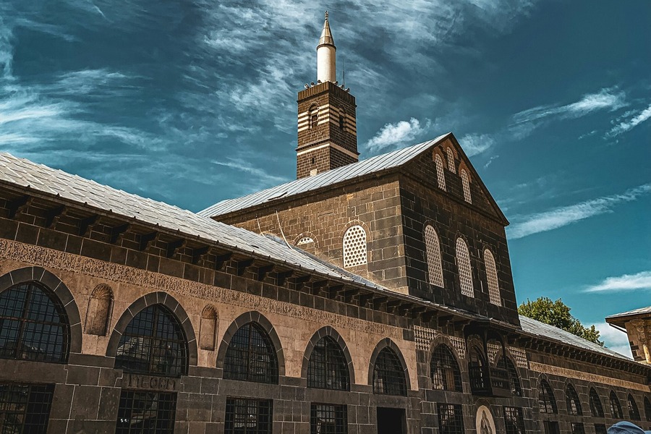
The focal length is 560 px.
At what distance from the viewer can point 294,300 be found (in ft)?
48.9

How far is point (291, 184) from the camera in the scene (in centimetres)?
2745

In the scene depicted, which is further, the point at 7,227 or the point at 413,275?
the point at 413,275

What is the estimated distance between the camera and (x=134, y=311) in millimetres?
11445

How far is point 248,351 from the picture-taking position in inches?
531

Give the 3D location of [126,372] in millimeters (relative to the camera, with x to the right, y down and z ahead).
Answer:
(-3871, 3024, 10969)

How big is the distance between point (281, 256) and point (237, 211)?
31.8 ft

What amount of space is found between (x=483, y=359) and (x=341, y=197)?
8.21 meters

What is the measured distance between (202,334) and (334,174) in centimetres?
1361

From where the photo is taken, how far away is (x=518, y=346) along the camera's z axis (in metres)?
24.2

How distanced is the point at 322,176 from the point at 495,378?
11.2 m

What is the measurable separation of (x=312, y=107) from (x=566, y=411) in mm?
22703

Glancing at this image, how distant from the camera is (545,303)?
165ft

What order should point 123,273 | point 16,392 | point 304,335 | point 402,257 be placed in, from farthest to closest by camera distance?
point 402,257 → point 304,335 → point 123,273 → point 16,392

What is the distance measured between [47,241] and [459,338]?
1466cm

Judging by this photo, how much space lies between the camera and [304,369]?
14547 millimetres

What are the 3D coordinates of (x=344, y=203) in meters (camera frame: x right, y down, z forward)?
(0.75, -0.53, 22.08)

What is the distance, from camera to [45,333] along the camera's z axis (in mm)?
10141

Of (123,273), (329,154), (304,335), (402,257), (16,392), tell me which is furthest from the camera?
(329,154)

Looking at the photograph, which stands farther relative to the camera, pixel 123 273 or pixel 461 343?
pixel 461 343

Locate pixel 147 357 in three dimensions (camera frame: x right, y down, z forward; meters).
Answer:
(-3.64, 2.89, 11.55)

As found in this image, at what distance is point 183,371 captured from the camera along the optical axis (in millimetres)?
11945

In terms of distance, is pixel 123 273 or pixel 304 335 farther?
pixel 304 335
